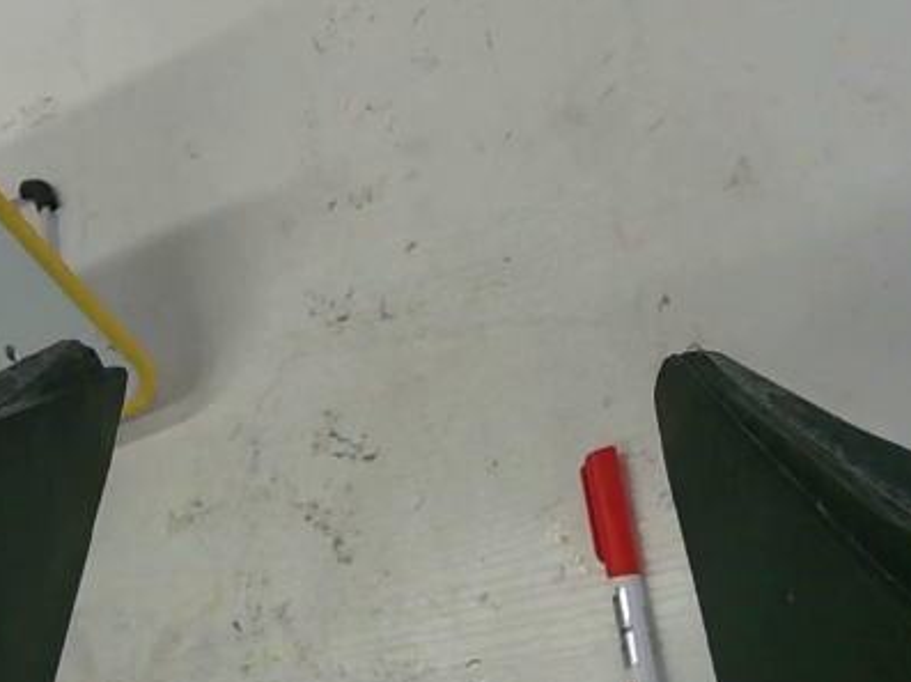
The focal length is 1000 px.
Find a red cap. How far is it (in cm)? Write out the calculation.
Position in the image: (609, 513)
Endpoints: (597, 450), (622, 574)
Span in the image = √((622 − 597)² + (574 − 450)²) = 126 px
Physical span ≈ 4.0 cm
Distance = focal length × physical span / span in the image = 1000 × 4.0 / 126 = 31.7 cm
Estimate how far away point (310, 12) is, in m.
0.486
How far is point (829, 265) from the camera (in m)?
0.340
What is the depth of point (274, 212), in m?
0.447
